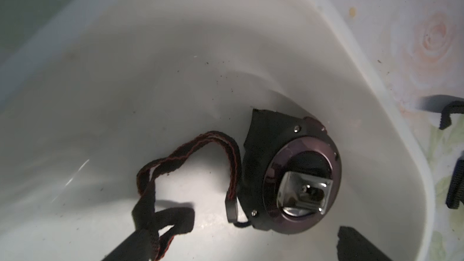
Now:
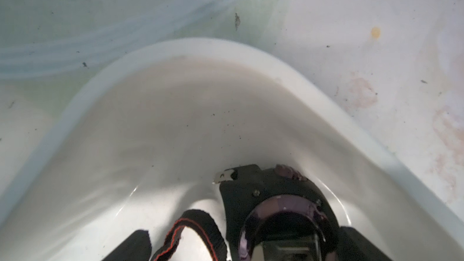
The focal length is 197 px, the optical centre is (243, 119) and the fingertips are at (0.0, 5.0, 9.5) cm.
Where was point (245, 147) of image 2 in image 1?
[237, 100]
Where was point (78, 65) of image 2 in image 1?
out of view
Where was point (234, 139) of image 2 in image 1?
[224, 93]
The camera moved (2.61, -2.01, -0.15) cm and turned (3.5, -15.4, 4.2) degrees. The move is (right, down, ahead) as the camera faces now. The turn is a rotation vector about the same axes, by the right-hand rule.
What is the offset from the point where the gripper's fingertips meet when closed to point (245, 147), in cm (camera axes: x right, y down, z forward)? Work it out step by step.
In image 1: (237, 100)
Lens distortion: small
Corrected for the turn = (237, 100) rotated by (-3.5, 15.4, -4.2) degrees = (290, 110)
Parallax in x = 290 - 245 = 45 px
Pixels from centre = 290 - 243 = 47 px
Depth = (focal length * move right - pixels from centre * move ahead) / parallax = (197 * 2.61 - 47 * (-0.15)) / 45 = (514.17 - (-7.05)) / 45 = 521.22 / 45 = 11.6 cm
Right of the camera = (x - centre x) * depth / focal length = (245 - 243) * 11.6 / 197 = 0.1 cm
Down from the camera = (y - centre y) * depth / focal length = (147 - 119) * 11.6 / 197 = 1.6 cm
From the fingertips = (right, down, depth) - fingertips = (0.1, 1.6, 11.6) - (0.0, 5.0, 9.5) = (0.1, -3.4, 2.1) cm
Between the fingers? no
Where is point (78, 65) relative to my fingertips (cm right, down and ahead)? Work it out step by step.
In image 1: out of view, so can't triangulate
Depth ~ 11.8 cm
Right of the camera ~ -9.8 cm
Down from the camera ~ -3.0 cm
From the fingertips = (right, down, depth) - fingertips = (-9.8, -3.0, 11.8) - (0.0, 5.0, 9.5) = (-9.8, -8.0, 2.3) cm
Between the fingers? no
